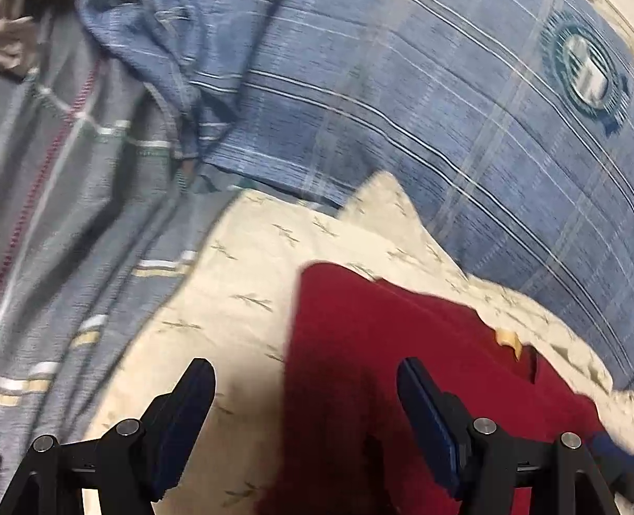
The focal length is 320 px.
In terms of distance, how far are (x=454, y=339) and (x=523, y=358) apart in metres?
0.16

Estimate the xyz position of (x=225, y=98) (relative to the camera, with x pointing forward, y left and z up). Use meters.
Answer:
(0.300, 0.093, 0.167)

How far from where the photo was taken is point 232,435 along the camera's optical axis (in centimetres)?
14.6

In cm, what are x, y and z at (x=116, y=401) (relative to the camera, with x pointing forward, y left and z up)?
(14.2, 11.0, -7.8)

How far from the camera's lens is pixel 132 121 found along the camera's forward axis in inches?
9.05

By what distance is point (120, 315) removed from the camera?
17.6cm

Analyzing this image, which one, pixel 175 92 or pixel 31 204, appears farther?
pixel 175 92

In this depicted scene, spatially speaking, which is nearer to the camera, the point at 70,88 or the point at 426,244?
the point at 70,88

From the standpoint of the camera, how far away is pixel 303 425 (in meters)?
0.15

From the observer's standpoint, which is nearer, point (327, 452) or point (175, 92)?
point (327, 452)

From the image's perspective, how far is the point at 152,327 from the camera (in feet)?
0.59

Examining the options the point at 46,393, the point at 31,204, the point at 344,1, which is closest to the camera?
the point at 46,393

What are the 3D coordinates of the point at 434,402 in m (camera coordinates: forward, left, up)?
(0.084, -0.035, -0.042)

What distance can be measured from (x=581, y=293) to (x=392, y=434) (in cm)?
38.5

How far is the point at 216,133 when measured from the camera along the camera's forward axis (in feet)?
1.08

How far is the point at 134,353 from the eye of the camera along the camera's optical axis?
6.50 inches

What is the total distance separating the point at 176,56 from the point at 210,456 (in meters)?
0.34

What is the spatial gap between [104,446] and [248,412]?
0.346 ft

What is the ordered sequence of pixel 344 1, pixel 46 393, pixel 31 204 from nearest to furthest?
1. pixel 46 393
2. pixel 31 204
3. pixel 344 1

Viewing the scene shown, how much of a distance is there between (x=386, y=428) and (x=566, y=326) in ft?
1.28

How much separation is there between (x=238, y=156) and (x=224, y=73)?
97 mm

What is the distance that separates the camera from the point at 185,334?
182mm

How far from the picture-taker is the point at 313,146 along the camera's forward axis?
1.081ft
